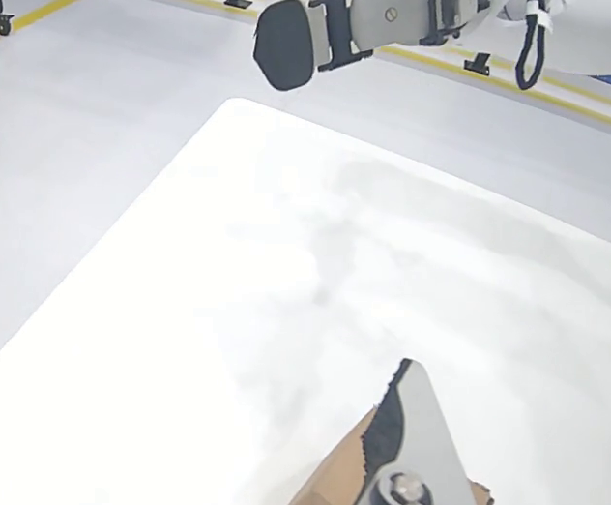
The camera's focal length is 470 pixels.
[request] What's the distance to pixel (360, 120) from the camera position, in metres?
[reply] The depth is 2.337 m.
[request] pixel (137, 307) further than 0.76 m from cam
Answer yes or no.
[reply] no
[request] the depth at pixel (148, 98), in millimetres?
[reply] Pixel (148, 98) sits about 1993 mm away.
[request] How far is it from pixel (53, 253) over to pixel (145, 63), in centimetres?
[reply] approx 136.1 cm
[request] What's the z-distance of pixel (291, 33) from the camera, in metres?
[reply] Depth: 0.326 m.
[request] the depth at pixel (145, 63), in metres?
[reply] Looks like 2.236 m.
